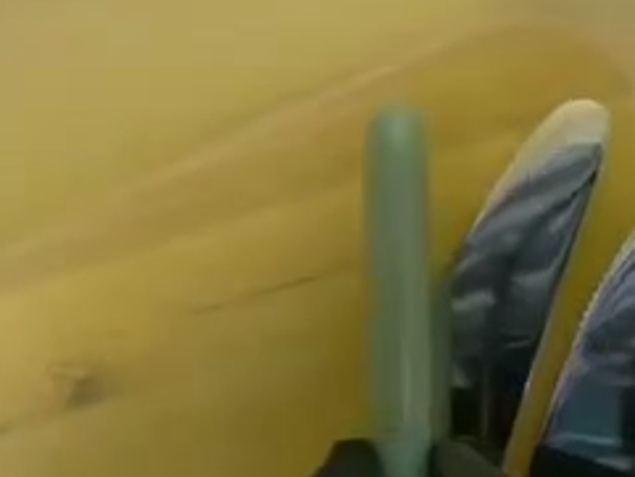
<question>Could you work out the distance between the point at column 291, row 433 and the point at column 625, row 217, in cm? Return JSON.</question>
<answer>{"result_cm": 5.3}</answer>
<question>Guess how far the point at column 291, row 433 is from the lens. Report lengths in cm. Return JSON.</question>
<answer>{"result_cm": 11.5}</answer>
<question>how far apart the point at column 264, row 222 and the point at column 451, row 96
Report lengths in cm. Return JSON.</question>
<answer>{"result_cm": 3.0}</answer>
